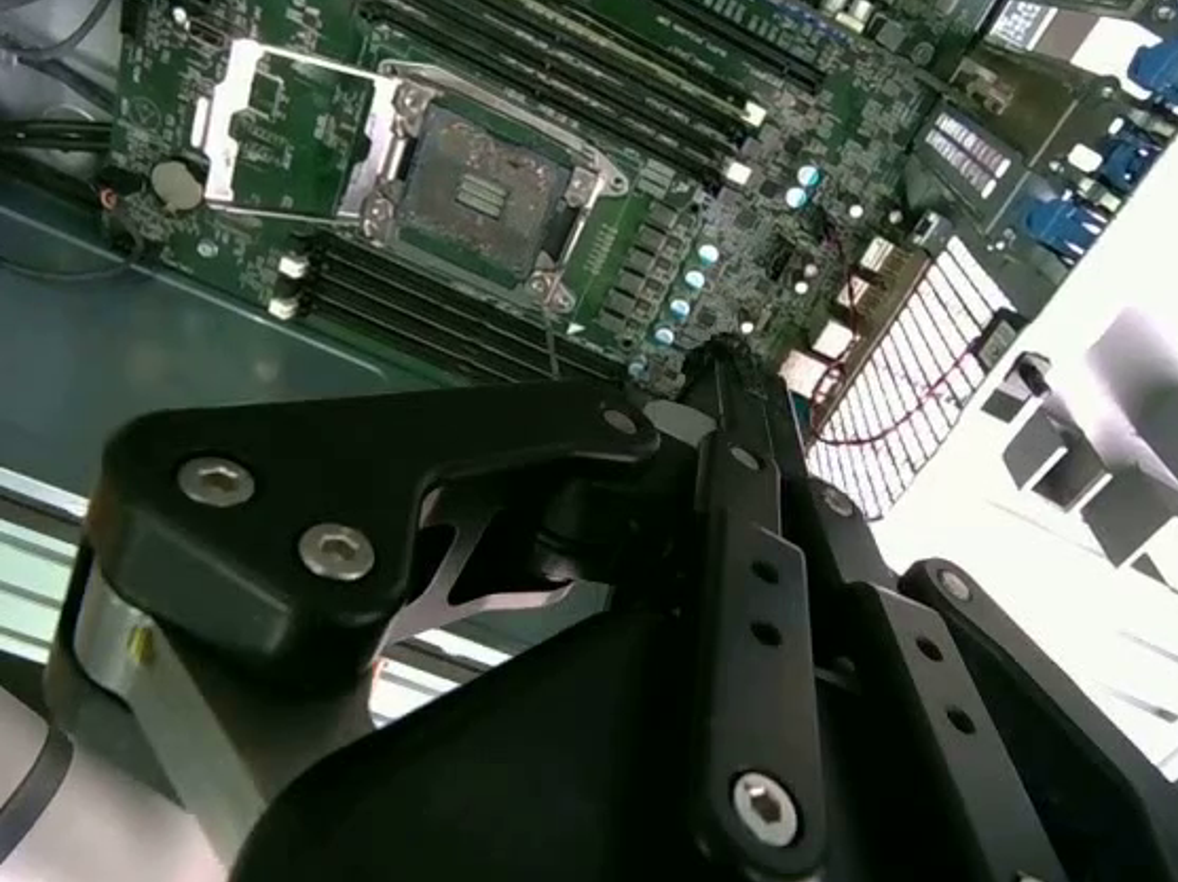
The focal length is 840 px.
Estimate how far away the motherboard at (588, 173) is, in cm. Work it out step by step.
True span ~ 31.6 cm
Edges: (117, 173), (902, 173)
Span in pixels = 902 - 117 = 785 px
Depth = focal length * true span / span in pixels = 840 * 31.6 / 785 = 33.8 cm
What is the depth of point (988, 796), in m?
0.08
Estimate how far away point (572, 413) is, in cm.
11.3
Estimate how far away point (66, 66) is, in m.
0.33
